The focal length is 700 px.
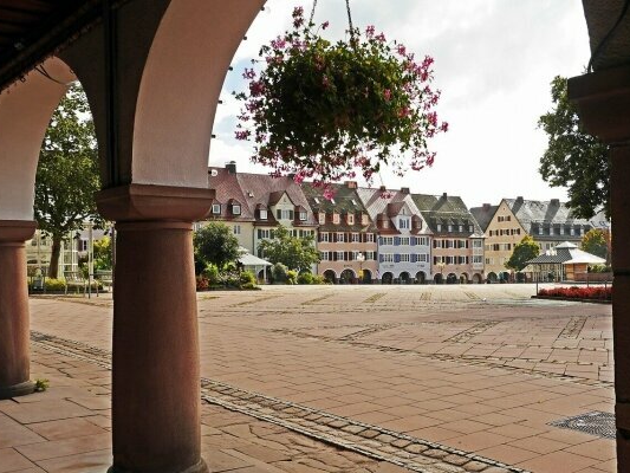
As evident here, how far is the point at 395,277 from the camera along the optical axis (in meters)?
73.3

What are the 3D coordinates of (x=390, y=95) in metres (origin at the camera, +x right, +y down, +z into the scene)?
(0.43, -0.79, 3.94)

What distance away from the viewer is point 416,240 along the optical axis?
7519cm

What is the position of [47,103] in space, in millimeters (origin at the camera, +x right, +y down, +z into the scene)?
(-2227, -1109, 5865)

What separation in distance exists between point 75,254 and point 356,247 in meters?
31.9

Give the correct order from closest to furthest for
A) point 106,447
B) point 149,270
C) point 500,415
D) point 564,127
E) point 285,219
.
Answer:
point 149,270, point 106,447, point 500,415, point 564,127, point 285,219

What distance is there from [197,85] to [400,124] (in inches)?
45.8

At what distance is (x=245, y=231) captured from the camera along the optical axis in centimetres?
6260

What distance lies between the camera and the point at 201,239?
1571 inches

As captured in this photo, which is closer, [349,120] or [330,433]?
[349,120]

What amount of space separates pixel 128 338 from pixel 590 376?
18.3 feet

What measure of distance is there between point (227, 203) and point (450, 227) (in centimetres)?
2876

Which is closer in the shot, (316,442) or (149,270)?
(149,270)

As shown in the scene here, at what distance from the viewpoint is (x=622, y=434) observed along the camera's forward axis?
1.66 m

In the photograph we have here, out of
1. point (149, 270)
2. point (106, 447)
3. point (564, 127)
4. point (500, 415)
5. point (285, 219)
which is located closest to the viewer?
point (149, 270)

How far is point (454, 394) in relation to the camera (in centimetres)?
674

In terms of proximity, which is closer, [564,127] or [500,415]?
[500,415]

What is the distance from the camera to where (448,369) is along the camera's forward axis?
8257 mm

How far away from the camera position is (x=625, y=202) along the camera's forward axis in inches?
64.9

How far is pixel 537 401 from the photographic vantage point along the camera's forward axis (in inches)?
250

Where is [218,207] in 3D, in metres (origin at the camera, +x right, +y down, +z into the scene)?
(-8.47, -2.53, 61.36)

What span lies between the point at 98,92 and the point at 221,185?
59.3m

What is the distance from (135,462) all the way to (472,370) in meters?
5.19
